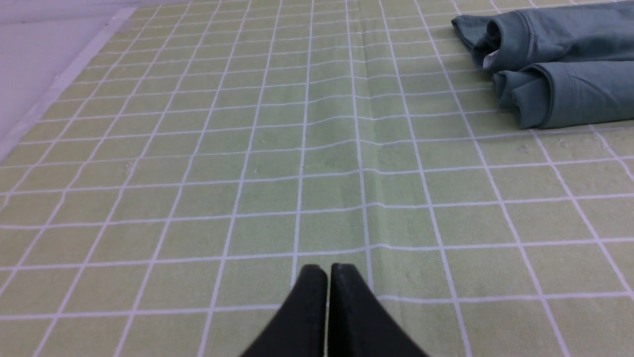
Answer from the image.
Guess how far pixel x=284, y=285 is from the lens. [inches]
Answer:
11.1in.
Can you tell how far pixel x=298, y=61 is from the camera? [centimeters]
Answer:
53.0cm.
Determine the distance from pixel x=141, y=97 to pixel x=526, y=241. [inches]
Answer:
16.2in.
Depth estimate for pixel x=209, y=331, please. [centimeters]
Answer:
26.2cm.
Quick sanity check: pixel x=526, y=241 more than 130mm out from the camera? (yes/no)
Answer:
Yes.
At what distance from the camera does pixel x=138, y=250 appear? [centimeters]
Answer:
31.7cm.
